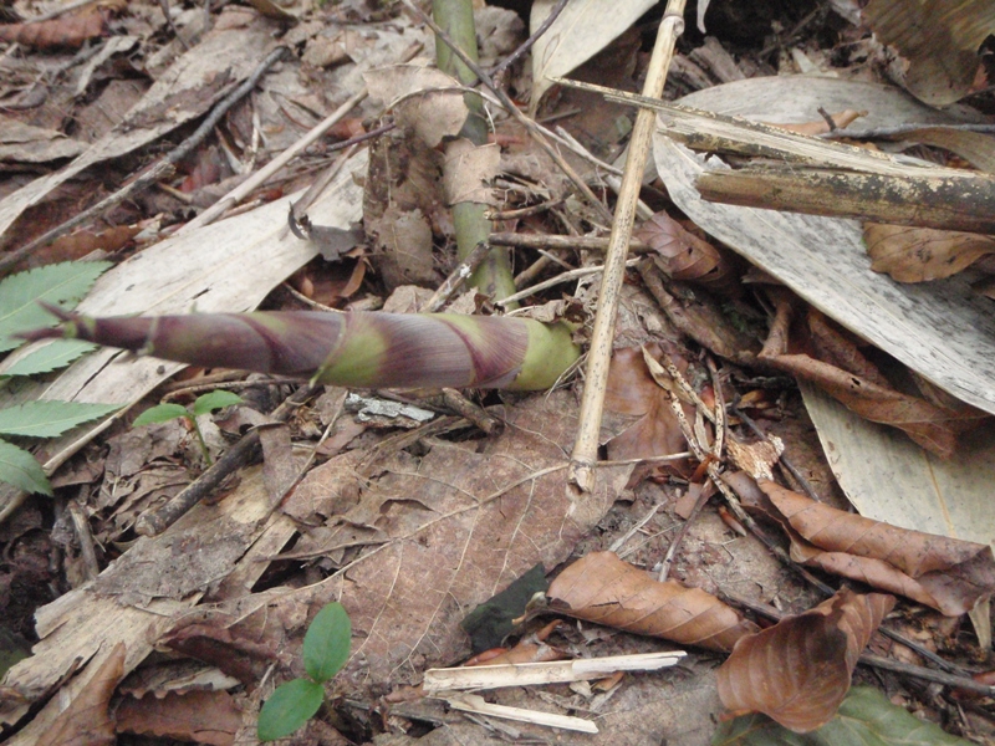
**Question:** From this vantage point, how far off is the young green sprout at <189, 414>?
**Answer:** 30.3 centimeters

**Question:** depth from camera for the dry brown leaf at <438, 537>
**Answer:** 28.0 centimeters

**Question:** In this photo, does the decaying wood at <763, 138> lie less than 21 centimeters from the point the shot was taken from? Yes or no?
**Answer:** no

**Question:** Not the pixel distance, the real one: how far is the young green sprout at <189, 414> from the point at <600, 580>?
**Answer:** 17.0 centimeters

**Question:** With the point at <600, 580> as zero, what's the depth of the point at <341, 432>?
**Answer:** 5.3 centimeters

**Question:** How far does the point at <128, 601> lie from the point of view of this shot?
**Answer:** 28.6 centimeters

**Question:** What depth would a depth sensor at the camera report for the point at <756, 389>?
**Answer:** 32.2 centimeters

